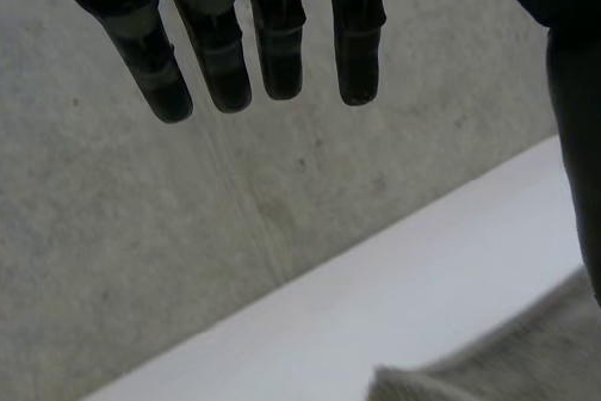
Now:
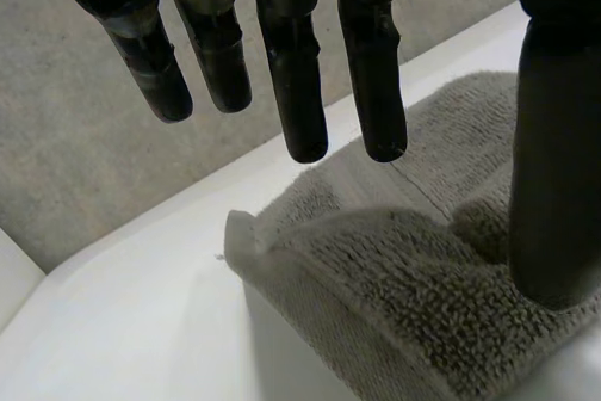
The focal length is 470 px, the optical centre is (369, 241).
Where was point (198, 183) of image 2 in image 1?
out of view
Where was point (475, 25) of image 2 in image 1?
[353, 250]
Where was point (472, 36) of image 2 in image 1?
[351, 266]
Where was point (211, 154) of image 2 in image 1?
[59, 391]
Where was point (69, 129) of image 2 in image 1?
out of view
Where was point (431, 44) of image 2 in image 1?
[312, 267]
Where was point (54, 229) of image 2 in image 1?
out of view
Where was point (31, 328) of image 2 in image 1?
out of view
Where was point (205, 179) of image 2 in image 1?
out of view
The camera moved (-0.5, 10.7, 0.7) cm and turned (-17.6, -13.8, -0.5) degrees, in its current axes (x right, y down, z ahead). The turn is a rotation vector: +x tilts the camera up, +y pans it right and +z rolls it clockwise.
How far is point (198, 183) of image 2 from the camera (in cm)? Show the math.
Same point in image 1: out of view, so can't triangulate
Depth ≈ 62.8 cm
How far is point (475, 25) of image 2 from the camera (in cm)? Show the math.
Same point in image 1: (353, 250)
Lens distortion: small
Without the rotation = (353, 250) rotated by (17.6, 13.8, 0.5) degrees = (471, 100)
Disparity in y = 100 - 25 = 75 px
Pixels from centre = 100 - 241 = -141 px
Depth = (focal length × move down - pixels from centre × move ahead) / disparity = (470 × 10.7 - (-141) × 0.7) / 75 = (5029 - (-98.7)) / 75 = 5127.7 / 75 = 68.4 cm
